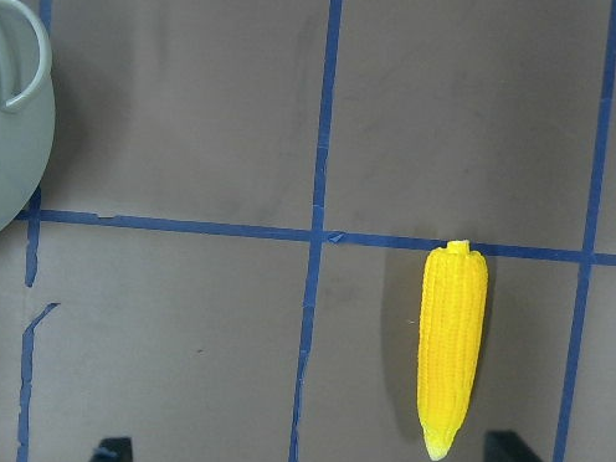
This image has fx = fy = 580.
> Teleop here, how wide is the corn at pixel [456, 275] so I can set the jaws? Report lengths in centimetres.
4.5 cm
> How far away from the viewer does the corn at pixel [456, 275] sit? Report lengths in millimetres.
452 mm
